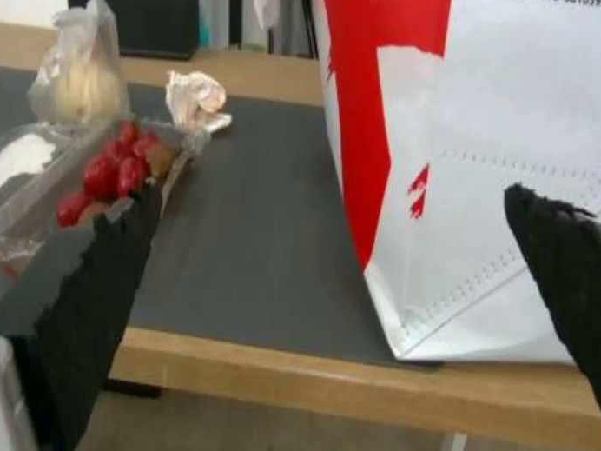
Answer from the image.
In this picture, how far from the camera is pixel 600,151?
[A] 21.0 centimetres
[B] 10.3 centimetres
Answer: A
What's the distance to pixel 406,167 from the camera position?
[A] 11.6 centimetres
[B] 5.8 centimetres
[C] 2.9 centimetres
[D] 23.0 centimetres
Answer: D
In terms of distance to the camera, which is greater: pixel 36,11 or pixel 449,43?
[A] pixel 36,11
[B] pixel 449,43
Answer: A
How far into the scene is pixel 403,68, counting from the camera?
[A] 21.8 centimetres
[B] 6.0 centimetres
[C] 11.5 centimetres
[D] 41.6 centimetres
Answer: A
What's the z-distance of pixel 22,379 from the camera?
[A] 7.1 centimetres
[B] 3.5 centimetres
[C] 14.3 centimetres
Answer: A
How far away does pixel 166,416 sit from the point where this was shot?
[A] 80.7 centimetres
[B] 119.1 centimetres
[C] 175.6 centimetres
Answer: B
